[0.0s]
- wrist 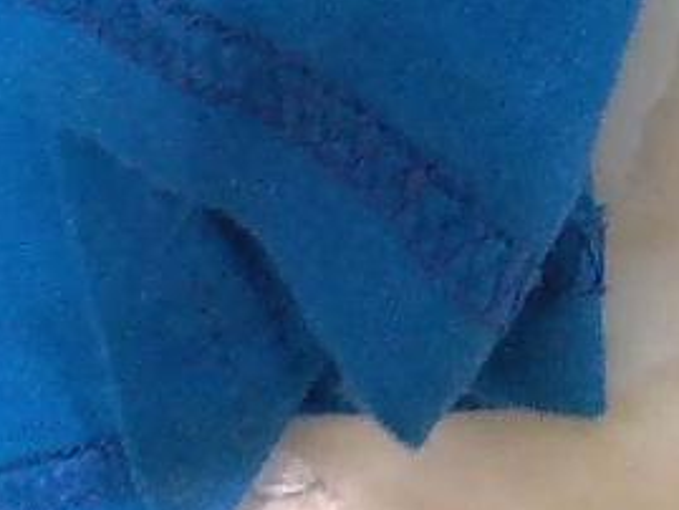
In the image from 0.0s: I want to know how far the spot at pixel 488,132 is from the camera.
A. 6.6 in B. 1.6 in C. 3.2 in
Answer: C
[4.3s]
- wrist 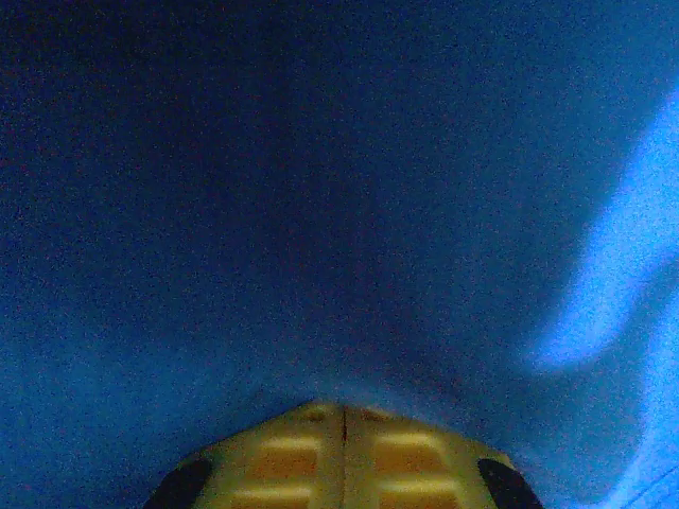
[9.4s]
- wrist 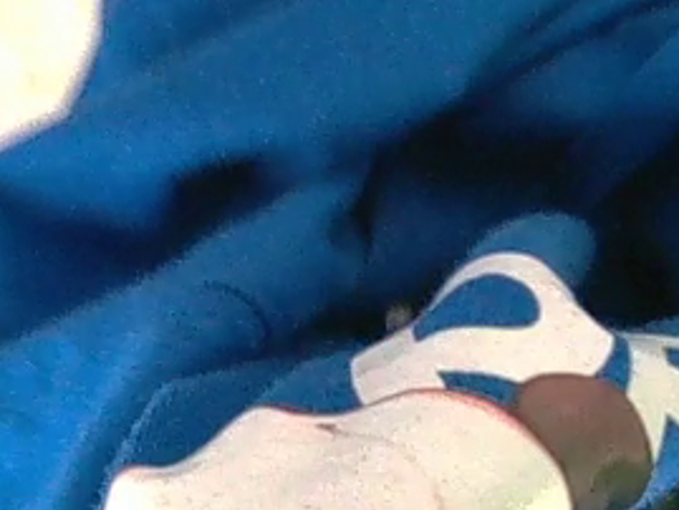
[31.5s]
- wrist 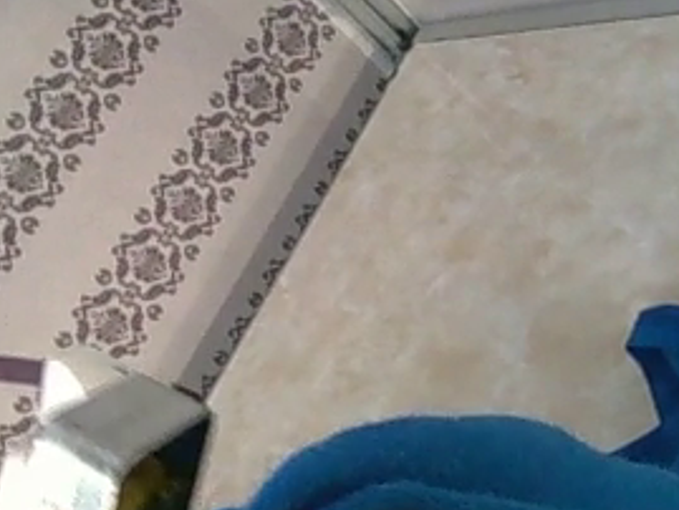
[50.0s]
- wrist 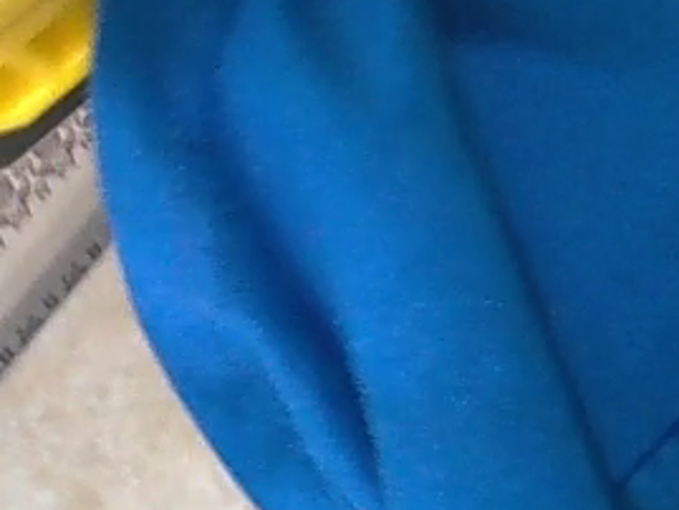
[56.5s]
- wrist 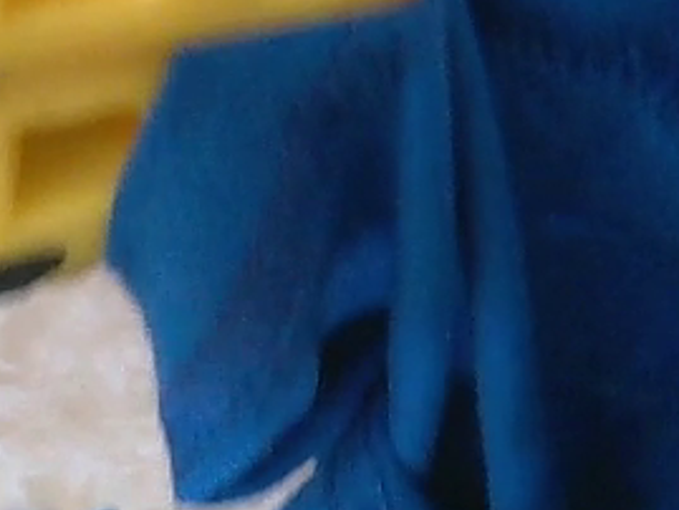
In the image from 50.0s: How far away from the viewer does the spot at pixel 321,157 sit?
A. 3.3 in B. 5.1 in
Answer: B
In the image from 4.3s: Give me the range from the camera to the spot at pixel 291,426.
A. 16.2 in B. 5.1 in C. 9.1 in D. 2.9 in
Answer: D
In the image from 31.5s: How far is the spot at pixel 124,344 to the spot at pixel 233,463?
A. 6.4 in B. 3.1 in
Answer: A
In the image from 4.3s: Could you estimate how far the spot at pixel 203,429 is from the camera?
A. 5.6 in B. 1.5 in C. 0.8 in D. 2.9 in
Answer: D
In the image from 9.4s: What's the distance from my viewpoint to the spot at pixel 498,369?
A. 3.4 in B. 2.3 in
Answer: A
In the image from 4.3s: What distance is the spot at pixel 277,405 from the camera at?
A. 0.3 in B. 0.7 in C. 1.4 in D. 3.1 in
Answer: D
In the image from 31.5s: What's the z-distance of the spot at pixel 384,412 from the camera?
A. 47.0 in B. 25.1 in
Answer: B
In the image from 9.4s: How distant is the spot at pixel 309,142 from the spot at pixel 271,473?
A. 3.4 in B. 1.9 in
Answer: A
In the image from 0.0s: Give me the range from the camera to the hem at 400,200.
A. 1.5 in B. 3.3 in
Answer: B
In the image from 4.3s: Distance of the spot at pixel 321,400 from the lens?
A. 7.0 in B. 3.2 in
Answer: B
